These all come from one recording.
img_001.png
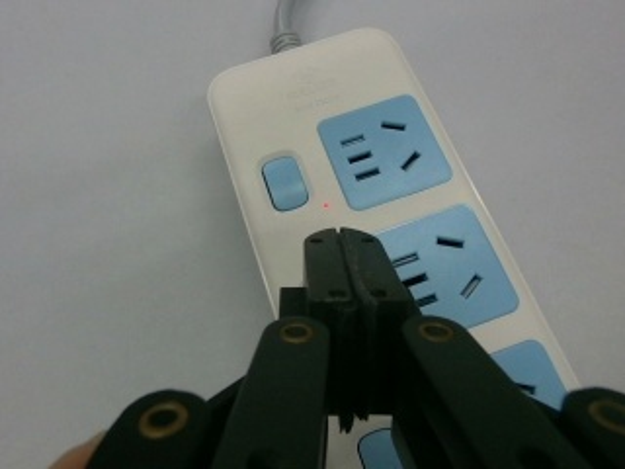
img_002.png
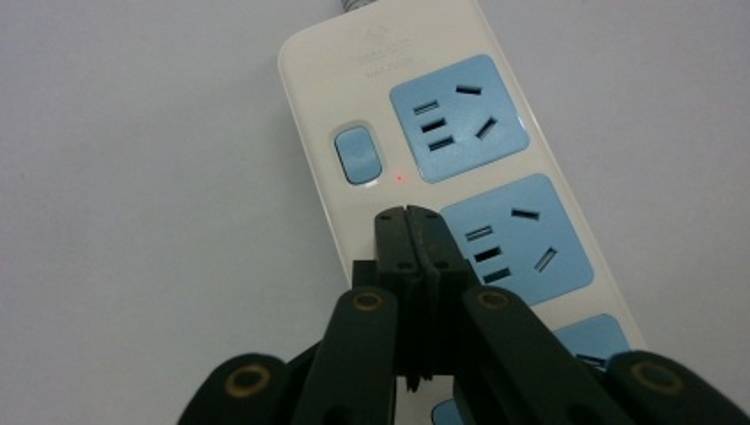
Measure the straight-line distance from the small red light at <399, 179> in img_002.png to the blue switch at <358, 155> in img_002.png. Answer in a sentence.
They're about 1.5 centimetres apart.
